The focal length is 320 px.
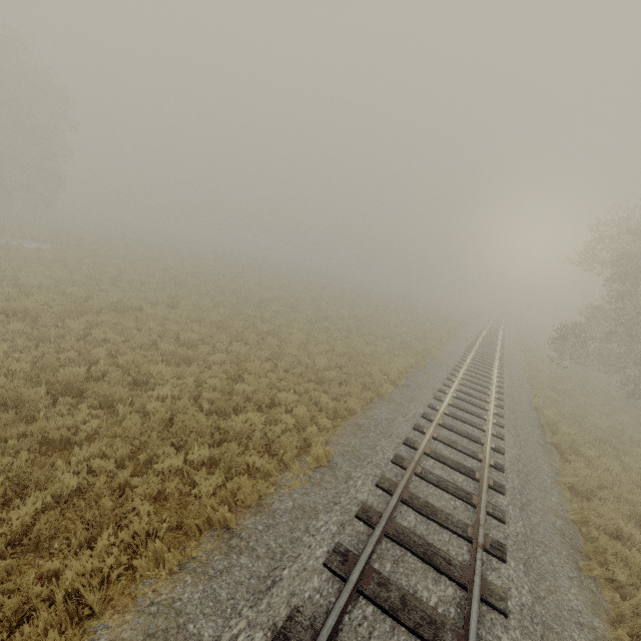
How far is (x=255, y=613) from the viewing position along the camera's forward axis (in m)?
3.97

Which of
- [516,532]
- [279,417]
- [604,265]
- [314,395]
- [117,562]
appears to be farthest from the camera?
[604,265]

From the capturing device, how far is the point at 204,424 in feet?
24.9

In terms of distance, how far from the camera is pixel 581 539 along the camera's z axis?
23.7 ft

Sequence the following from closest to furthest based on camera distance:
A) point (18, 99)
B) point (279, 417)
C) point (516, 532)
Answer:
point (516, 532) → point (279, 417) → point (18, 99)

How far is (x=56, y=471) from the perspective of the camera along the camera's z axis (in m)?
5.46

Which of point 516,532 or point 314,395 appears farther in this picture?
point 314,395

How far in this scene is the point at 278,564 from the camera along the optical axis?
472 cm

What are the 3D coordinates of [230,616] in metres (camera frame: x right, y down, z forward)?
(-1.11, 3.65, 3.96)

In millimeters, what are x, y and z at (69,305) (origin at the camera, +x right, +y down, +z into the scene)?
(-9663, -559, 12344)

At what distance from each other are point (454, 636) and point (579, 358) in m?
25.4

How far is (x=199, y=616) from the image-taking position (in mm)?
3881

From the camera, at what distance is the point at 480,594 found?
15.3ft

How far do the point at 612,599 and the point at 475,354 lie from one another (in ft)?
57.2

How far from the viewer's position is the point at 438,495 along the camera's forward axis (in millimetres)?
6906

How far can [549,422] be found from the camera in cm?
1355

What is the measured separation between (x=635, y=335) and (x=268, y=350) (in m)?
20.4

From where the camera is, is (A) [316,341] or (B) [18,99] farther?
(B) [18,99]

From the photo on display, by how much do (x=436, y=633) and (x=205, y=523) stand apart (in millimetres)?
3721

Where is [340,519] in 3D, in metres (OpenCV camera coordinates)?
(0.34, 3.50, 5.64)

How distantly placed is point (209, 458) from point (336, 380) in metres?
6.41

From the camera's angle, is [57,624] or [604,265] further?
[604,265]
